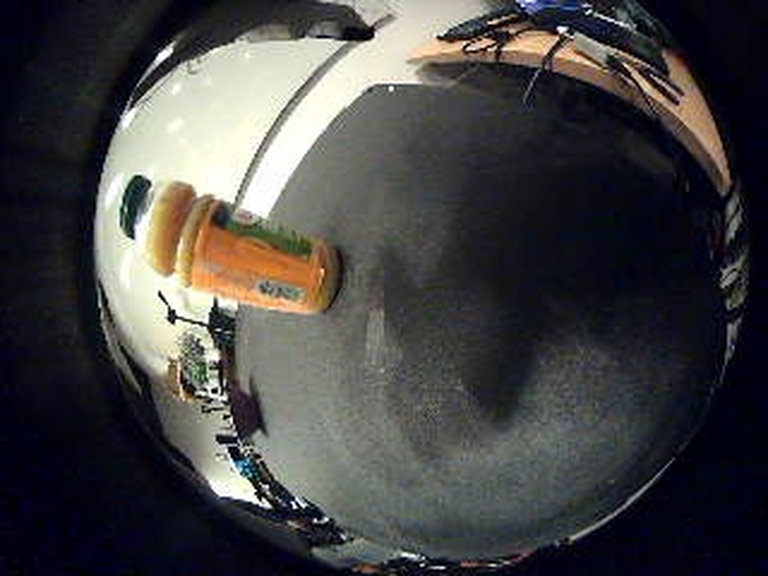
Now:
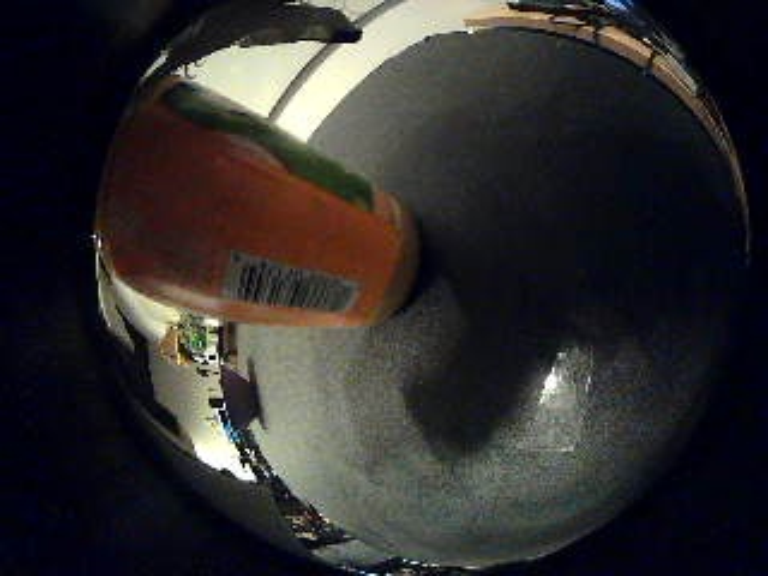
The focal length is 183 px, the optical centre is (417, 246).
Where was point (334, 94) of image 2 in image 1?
[302, 146]
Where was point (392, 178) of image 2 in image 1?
[324, 231]
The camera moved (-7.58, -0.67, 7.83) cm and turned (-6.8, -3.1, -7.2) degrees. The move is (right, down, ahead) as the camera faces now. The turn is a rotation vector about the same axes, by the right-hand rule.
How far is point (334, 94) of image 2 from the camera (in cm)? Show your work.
Same point in image 1: (302, 146)
Lens distortion: too large to triangulate
Depth ~ 39.4 cm
